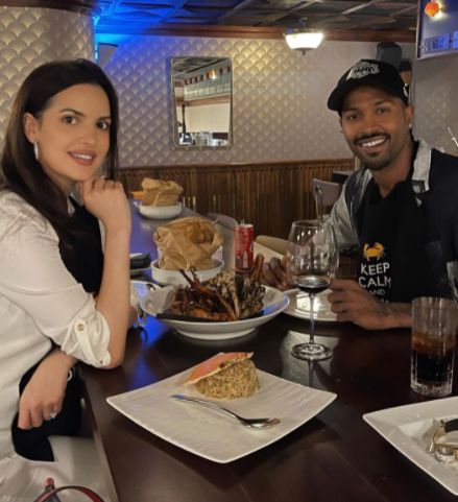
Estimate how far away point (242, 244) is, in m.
2.070
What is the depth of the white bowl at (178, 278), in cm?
185.8
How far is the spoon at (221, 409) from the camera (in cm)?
98.7
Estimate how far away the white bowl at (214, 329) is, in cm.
139.4
